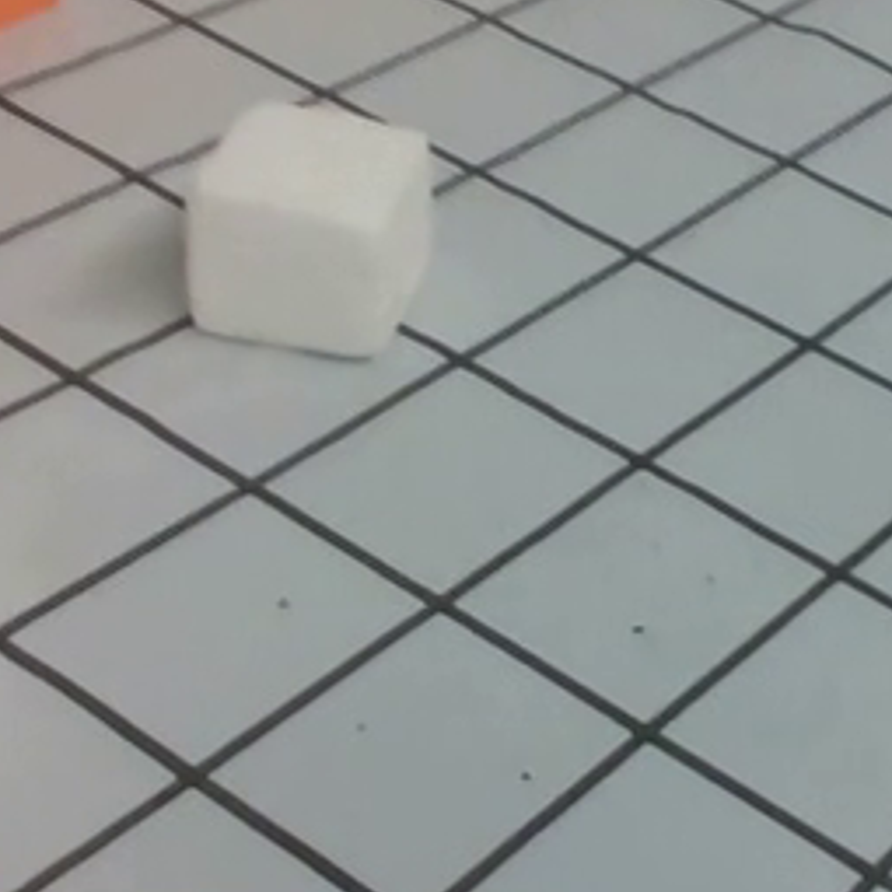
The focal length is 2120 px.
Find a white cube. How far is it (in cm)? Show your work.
Position in the image: (313, 197)
Endpoints: (188, 207), (427, 247)
Size in pixels = √((427 - 188)² + (247 - 207)²) = 242 px
Physical size ≈ 4.3 cm
Distance from the camera = focal length × physical size / size in pixels = 2120 × 4.3 / 242 = 37.7 cm
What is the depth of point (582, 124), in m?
0.450
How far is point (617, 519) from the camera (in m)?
0.349
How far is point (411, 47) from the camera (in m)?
0.467
